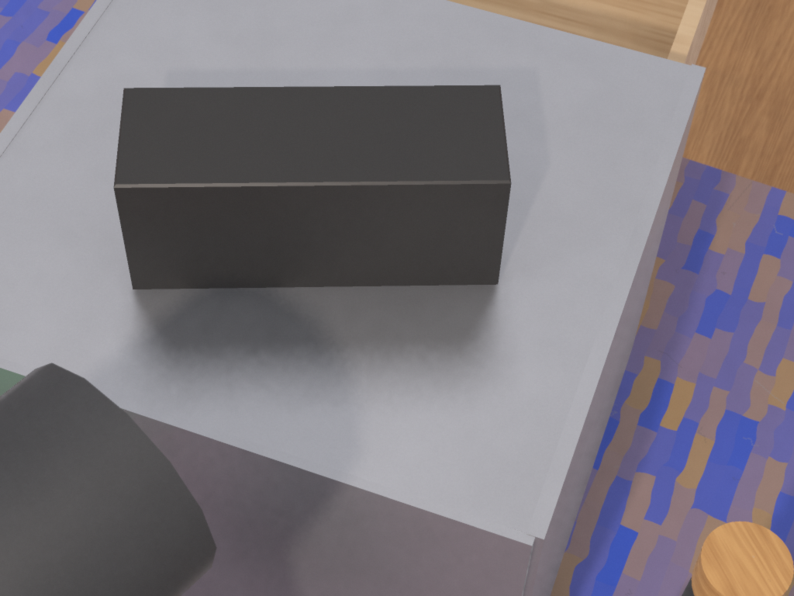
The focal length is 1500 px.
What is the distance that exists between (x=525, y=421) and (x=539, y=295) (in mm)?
58

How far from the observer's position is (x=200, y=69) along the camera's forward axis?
64.4 cm

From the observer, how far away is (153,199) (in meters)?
0.53

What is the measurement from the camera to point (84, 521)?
1.087 feet

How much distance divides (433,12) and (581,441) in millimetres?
215

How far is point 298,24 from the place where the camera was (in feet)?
2.17

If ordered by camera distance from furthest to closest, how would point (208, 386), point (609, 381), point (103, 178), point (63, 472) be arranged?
point (609, 381), point (103, 178), point (208, 386), point (63, 472)

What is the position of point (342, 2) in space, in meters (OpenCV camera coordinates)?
(-0.024, -0.132, 0.672)

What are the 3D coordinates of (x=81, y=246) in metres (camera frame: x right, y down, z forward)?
(-0.123, -0.020, 0.584)

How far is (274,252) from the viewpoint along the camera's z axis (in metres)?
0.56

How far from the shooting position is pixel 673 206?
0.88m

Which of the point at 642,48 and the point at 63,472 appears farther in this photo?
the point at 642,48

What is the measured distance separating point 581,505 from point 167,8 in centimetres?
31.9

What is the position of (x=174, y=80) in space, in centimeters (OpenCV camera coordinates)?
(-9.5, -9.3, 64.0)

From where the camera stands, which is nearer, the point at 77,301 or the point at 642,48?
the point at 77,301

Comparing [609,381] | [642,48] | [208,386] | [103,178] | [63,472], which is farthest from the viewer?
[642,48]

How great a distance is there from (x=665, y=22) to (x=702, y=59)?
4.082ft

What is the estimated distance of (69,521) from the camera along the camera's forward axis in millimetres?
330

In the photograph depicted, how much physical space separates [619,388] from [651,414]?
22 millimetres

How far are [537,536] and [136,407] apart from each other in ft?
0.49

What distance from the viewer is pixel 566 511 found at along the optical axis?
24.47 inches

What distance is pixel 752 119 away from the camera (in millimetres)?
1954

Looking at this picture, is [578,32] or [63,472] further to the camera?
[578,32]
